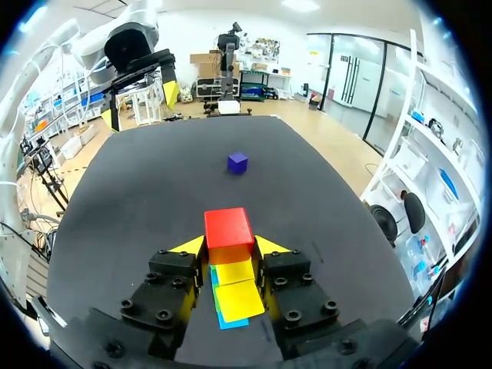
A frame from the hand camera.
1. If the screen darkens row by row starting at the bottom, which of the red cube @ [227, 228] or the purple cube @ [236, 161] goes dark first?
the red cube
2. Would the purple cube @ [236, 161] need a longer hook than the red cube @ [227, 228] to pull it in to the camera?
yes
